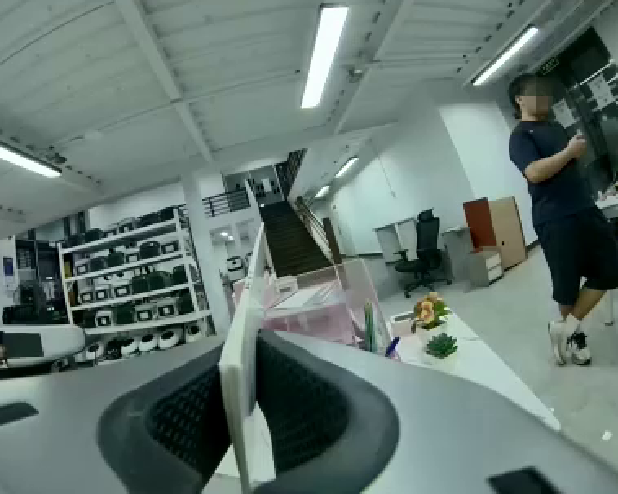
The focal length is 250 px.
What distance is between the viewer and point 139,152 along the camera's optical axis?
256.0 centimetres

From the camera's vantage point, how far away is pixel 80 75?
1.112 meters

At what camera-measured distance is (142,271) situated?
3191 millimetres

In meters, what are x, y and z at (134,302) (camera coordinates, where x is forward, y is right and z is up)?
(2.829, -2.316, -0.836)

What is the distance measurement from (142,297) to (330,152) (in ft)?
13.655

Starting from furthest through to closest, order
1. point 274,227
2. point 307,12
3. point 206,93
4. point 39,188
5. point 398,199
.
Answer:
point 274,227 > point 398,199 > point 39,188 > point 206,93 > point 307,12

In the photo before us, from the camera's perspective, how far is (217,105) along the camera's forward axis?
227.5cm

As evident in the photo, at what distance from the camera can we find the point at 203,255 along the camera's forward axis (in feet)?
10.568

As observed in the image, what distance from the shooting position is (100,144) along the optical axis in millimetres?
2038

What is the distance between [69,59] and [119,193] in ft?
8.131

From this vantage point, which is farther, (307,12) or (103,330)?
(103,330)

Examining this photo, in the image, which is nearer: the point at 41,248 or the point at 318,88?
the point at 318,88

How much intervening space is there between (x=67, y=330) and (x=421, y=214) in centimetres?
387.5

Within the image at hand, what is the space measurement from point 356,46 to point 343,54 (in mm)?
159

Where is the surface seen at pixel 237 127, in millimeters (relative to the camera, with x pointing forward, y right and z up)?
(2898, -914, 1568)

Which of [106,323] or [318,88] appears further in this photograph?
[106,323]

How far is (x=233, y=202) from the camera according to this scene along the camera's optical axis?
649.9cm

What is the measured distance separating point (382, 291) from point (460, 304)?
1571mm

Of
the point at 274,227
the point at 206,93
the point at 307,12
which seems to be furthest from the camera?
the point at 274,227

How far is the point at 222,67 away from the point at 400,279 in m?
3.897

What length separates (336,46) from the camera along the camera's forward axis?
1.493 m

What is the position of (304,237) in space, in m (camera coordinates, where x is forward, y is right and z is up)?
(6.335, -0.118, 0.245)

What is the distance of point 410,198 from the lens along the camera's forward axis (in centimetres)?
415.2
